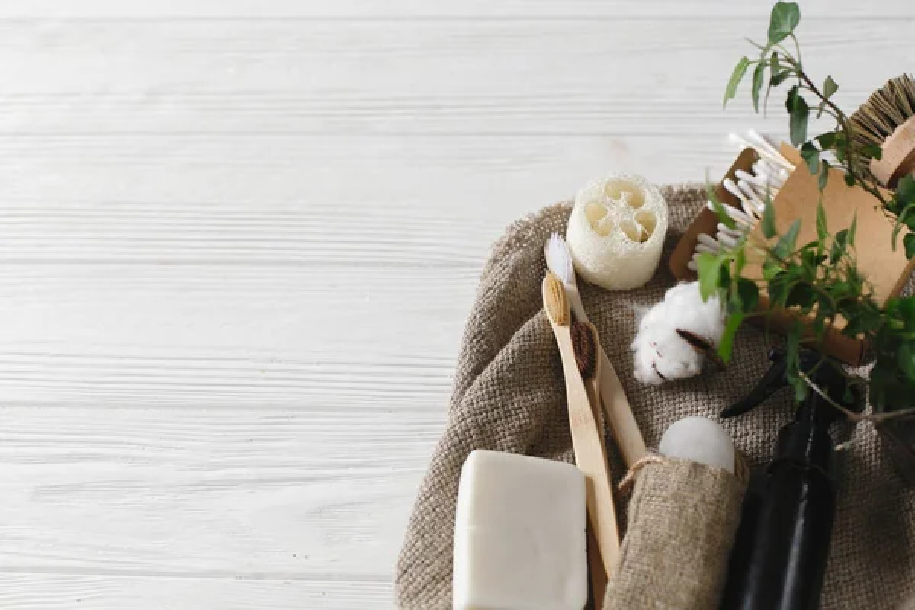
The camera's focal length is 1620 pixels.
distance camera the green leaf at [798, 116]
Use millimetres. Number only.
814

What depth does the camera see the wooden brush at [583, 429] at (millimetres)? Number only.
886

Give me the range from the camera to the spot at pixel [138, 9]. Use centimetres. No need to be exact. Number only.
124

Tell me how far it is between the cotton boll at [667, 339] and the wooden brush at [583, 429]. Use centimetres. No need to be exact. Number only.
7

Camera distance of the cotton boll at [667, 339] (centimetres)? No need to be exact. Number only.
90

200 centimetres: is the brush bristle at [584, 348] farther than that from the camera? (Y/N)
N

